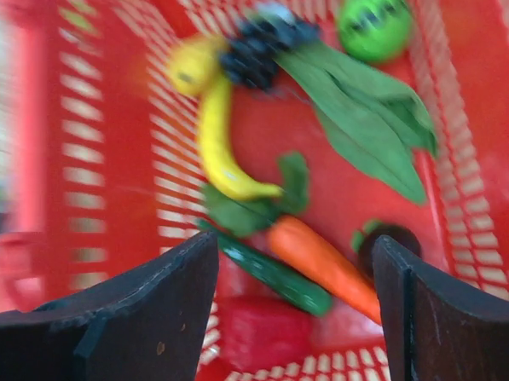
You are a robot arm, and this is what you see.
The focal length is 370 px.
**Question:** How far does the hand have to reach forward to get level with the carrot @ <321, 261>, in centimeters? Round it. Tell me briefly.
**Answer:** 10 cm or so.

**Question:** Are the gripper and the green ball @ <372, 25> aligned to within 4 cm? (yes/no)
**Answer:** No

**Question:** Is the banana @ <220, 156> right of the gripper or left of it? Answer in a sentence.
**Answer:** Pretty sure it's left.

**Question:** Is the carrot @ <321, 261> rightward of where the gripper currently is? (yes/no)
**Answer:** Yes

